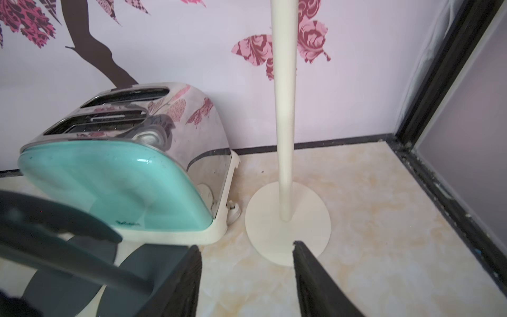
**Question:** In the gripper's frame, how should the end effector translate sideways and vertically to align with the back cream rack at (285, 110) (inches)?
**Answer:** Move 1.4in to the right and 1.8in up.

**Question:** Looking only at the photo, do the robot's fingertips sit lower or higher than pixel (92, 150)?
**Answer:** The robot's fingertips are lower in the photo.

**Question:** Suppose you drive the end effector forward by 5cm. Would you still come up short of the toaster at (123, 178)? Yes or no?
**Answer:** Yes

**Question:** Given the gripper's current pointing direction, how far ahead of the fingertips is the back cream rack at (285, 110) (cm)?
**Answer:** Approx. 10.6cm.

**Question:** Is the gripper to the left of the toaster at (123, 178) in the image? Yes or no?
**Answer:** No

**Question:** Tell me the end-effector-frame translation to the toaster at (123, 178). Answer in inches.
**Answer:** Move the gripper 5.6in to the left, 1.1in down and 4.1in forward.

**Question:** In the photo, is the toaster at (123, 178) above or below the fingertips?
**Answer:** The toaster at (123, 178) appears above the fingertips in the photo.

